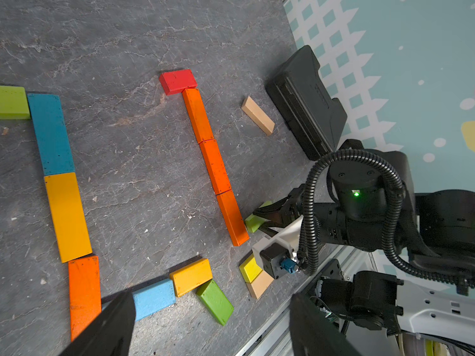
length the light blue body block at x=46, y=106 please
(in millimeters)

Somewhere around 89 millimeters.

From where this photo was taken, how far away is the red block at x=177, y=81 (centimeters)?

About 35.6 centimeters.

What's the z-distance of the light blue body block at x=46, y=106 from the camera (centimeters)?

Approximately 24.3 centimeters.

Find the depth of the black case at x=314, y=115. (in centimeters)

About 50.6 centimeters.

